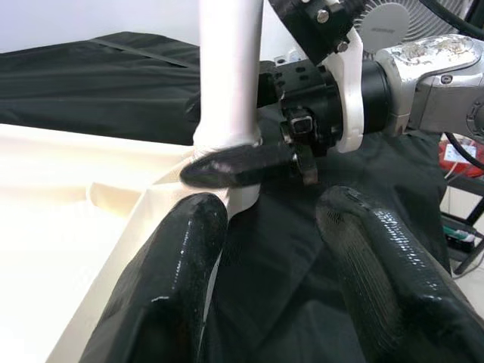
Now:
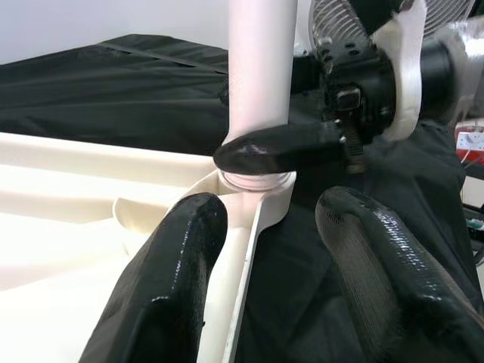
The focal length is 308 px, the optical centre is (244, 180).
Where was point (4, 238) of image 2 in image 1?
out of view
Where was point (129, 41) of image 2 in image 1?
[122, 38]
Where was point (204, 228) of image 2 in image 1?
on the gripper
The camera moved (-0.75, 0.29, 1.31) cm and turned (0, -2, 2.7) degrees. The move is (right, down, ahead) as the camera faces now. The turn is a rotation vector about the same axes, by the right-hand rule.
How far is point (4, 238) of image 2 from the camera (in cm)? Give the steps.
In image 1: out of view, so can't triangulate
Depth ≈ 19.0 cm
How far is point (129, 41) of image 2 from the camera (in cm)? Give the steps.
In image 1: (122, 38)
Lens distortion: small
With the camera's turn undone = (122, 38) rotated by (0, 2, -2.7) degrees = (128, 45)
Shift in y = 45 - 41 = 4 px, too small to triangulate
Depth ≈ 53.8 cm
